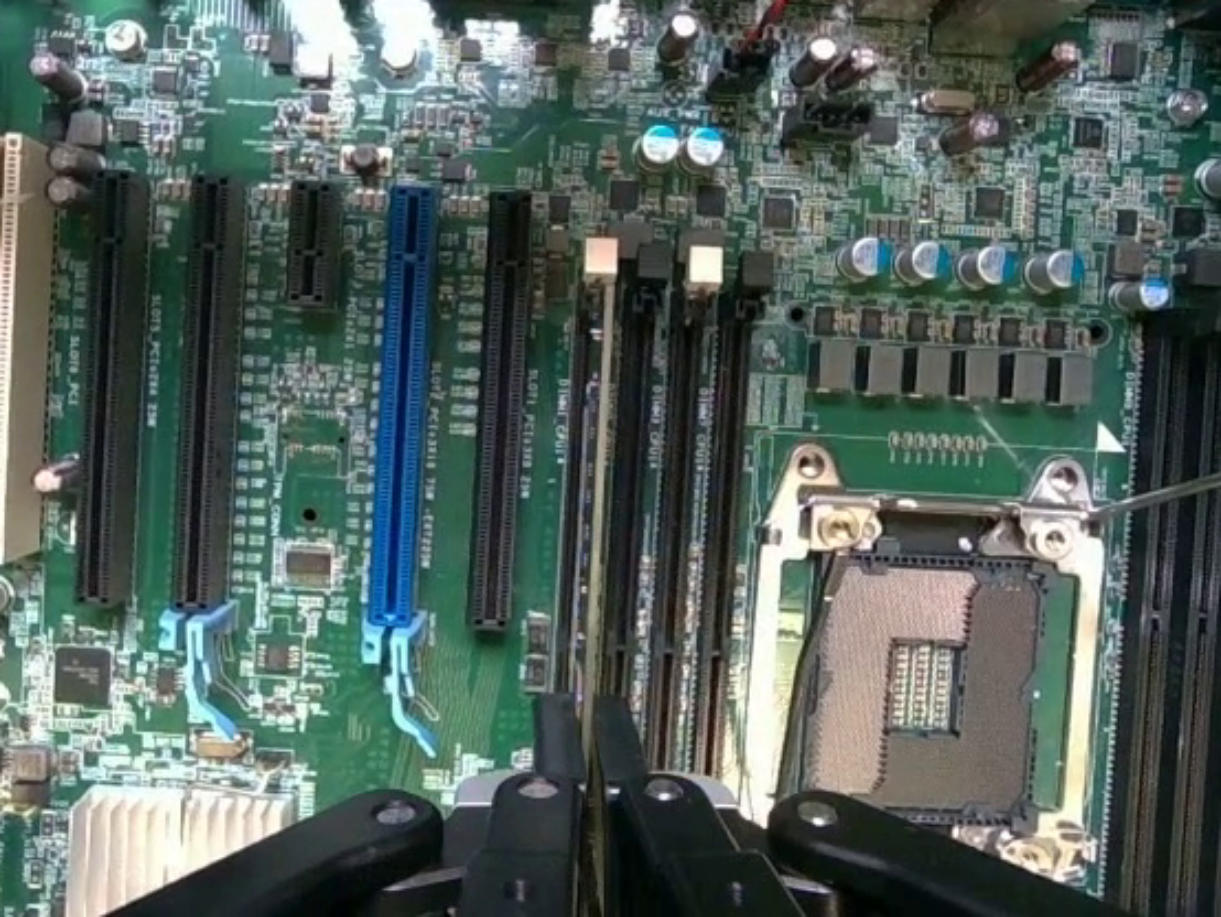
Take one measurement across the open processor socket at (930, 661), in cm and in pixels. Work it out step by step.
Actual size ~ 7.9 cm
Opposite edges: (747, 652), (1097, 670)
Apparent size = sqrt((1097 - 747)**2 + (670 - 652)**2) = 350 px
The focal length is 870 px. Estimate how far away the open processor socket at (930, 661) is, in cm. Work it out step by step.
Depth = focal length * actual size / apparent size = 870 * 7.9 / 350 = 19.6 cm
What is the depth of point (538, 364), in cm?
18.8
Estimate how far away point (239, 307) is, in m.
0.19
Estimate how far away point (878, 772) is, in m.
0.19
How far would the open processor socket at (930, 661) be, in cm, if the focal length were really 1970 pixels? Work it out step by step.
Depth = focal length * actual size / apparent size = 1970 * 7.9 / 350 = 44.5 cm
